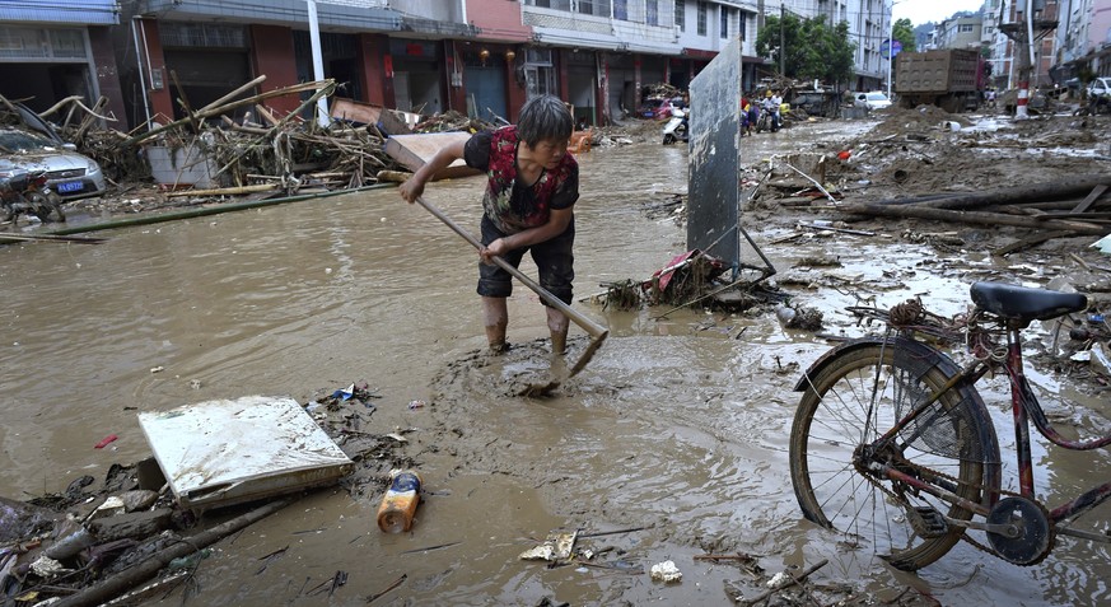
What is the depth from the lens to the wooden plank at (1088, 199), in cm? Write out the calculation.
Opposite edges: (1076, 213), (1106, 184)
True size across the view ≈ 36.6 cm
Apparent size = √((1106 − 1076)² + (213 − 184)²) = 42 px
Focal length ≈ 740 px
Distance from the camera = focal length × true size ÷ apparent size = 740 × 36.6 ÷ 42 = 644.9 cm
